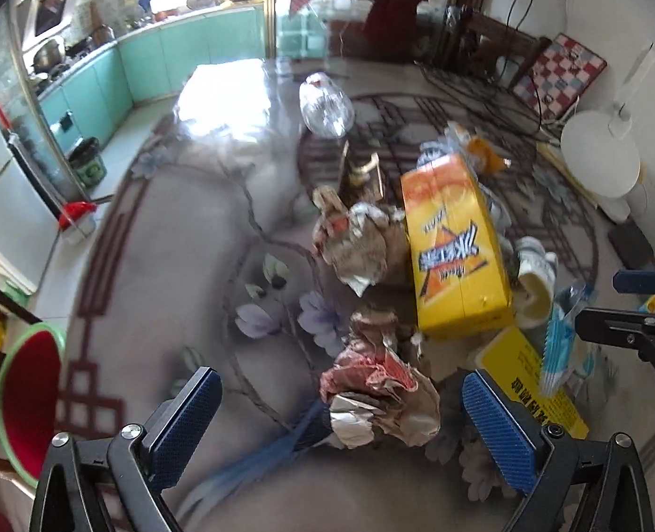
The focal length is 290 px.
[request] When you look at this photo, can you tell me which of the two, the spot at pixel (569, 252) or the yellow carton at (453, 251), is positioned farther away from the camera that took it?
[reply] spot at pixel (569, 252)
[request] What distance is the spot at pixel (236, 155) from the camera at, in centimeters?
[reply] 31.1
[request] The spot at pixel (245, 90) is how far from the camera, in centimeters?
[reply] 42.0
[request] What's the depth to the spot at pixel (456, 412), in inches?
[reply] 6.7
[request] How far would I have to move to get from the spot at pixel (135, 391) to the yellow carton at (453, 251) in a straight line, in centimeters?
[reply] 24.5
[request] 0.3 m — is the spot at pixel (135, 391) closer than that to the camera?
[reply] Yes
